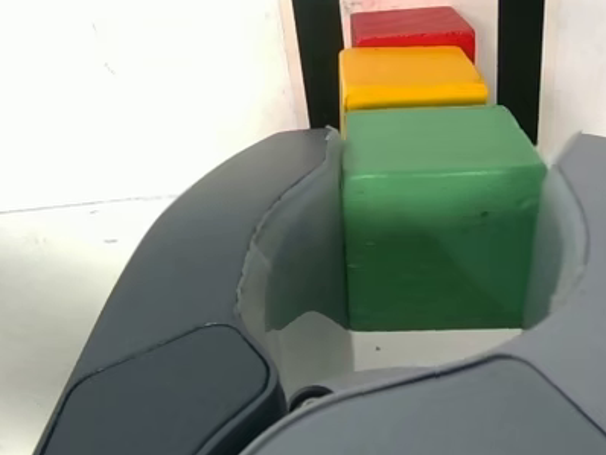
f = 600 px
**Question:** How far away from the viewer does pixel (31, 274) sit?
**Answer:** 29.6 centimetres

**Question:** Range to pixel (506, 79)?
**Answer:** 23.7 centimetres

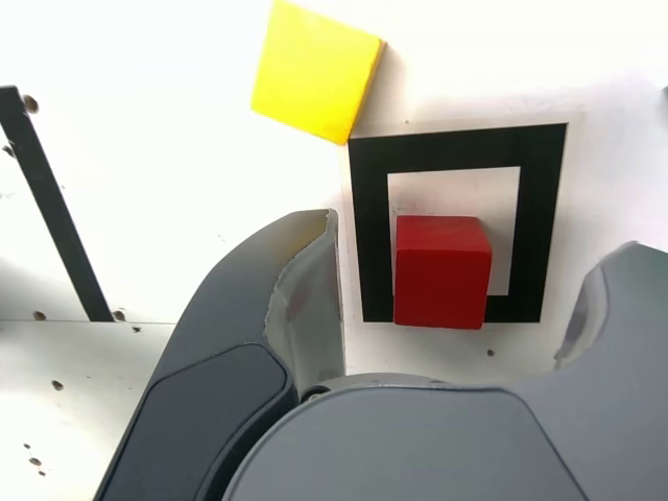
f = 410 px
**Question:** How far away from the viewer does pixel (346, 256) sit?
**Answer:** 22.4 centimetres

**Question:** Range to pixel (151, 117)?
**Answer:** 20.6 centimetres

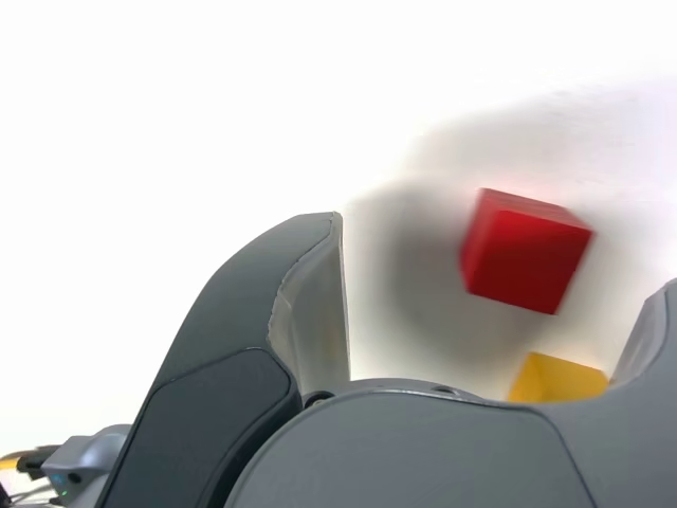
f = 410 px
**Question:** How far away from the viewer does pixel (414, 322) sit?
**Answer:** 23.5 centimetres

**Question:** Range to pixel (582, 297)?
**Answer:** 21.1 centimetres

